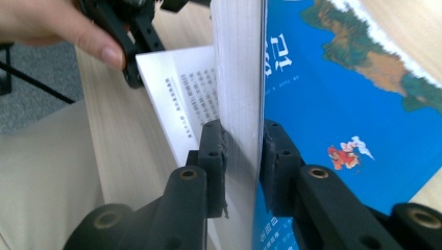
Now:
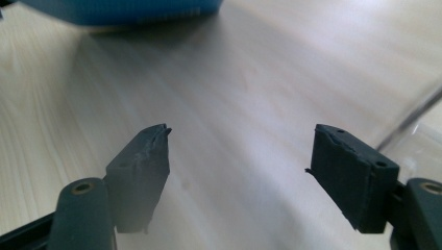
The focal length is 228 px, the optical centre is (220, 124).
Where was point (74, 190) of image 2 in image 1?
on the gripper
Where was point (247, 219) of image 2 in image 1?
out of view
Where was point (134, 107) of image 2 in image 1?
hidden
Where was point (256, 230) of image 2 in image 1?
out of view
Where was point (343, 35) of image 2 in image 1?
out of view
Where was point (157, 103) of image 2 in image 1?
hidden
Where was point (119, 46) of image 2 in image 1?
hidden
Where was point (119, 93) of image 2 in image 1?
hidden
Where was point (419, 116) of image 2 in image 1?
out of view
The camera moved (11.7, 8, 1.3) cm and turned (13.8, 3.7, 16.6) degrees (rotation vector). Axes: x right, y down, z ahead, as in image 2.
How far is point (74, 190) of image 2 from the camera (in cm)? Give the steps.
Match in image 1: it moves with the camera, so can't triangulate
Depth ≈ 6.3 cm
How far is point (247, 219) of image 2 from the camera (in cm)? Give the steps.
Match in image 1: out of view, so can't triangulate
Depth ≈ 13.6 cm
